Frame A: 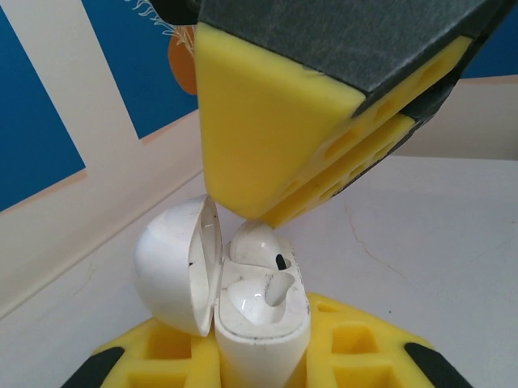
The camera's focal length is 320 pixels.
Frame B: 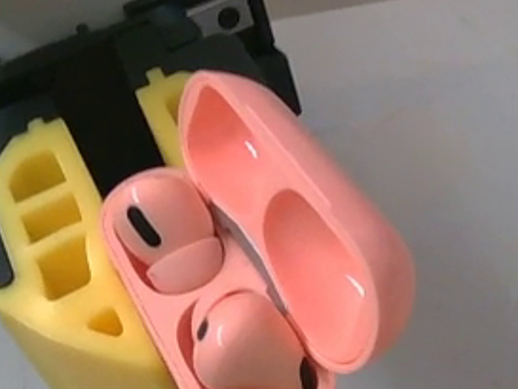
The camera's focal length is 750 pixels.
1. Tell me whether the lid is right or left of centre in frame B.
Right
